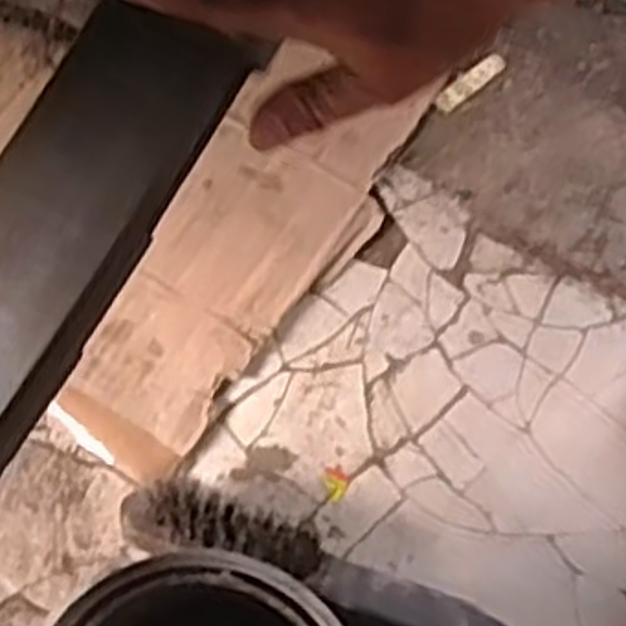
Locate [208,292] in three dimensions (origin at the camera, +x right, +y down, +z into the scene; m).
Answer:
(-0.067, -0.013, 0.701)

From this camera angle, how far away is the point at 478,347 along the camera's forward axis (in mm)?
702

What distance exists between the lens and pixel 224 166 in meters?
0.745

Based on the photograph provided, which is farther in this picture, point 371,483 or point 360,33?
point 371,483

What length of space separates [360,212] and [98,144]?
1.043 feet

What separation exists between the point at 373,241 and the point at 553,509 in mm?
207

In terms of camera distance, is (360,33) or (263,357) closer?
(360,33)

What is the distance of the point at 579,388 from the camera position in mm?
690

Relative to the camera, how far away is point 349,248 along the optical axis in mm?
729

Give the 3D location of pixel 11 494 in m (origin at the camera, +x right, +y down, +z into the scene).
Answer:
(-0.180, 0.109, 0.652)

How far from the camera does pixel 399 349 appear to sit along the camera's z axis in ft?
2.298

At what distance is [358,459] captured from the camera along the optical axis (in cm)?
67.0

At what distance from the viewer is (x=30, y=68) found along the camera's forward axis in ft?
2.488

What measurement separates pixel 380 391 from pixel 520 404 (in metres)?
0.085

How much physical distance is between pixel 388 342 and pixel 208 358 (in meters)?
0.115

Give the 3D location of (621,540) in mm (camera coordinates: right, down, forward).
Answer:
(178, 132, 649)

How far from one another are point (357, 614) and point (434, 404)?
13.9 centimetres

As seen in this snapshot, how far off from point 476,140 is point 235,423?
0.258 metres

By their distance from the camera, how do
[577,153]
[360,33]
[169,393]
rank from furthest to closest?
[577,153], [169,393], [360,33]

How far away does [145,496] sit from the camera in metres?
0.613

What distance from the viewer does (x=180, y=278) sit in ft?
2.310

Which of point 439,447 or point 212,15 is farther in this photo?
point 439,447

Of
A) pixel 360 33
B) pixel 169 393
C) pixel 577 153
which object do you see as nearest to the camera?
pixel 360 33
